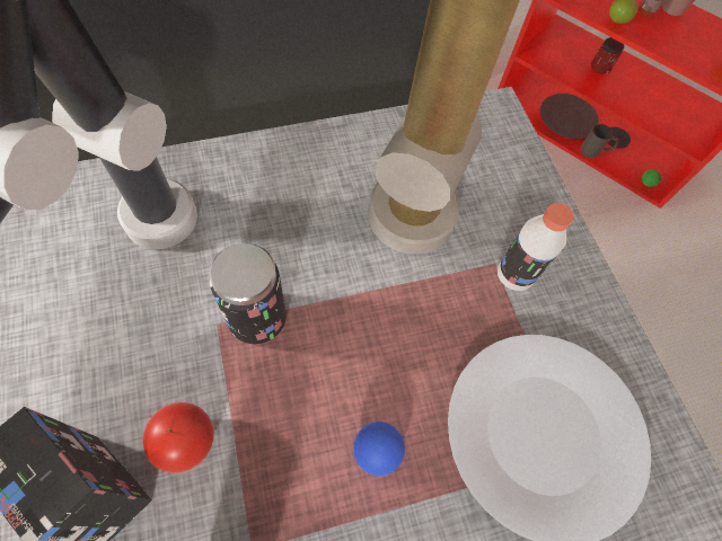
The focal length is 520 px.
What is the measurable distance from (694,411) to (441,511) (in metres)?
1.209

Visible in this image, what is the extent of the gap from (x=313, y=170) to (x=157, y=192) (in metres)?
0.230

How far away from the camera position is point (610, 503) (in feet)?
1.899

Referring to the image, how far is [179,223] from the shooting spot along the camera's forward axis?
67.8 cm

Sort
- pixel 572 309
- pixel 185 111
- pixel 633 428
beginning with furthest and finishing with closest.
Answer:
pixel 185 111 → pixel 572 309 → pixel 633 428

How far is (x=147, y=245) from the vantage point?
26.93 inches

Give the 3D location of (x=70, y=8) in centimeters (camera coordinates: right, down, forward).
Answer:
(-23.1, -20.9, 41.8)

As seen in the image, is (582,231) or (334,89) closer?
(582,231)

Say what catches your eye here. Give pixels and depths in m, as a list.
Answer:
- jar (248,292): 0.532 m
- ball (379,449): 0.548 m
- plate (549,440): 0.614 m
- bottle (535,247): 0.610 m

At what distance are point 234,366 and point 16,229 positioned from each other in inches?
14.00

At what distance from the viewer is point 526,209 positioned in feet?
2.506

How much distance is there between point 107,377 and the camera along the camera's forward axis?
61.9 cm

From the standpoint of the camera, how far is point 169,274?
68.3cm

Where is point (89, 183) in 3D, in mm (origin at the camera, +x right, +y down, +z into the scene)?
(-381, -123, 737)

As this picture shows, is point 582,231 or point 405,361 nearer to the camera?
point 405,361

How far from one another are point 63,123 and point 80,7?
23.5 cm

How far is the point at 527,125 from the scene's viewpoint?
83.6cm

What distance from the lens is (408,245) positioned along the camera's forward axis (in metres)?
0.693
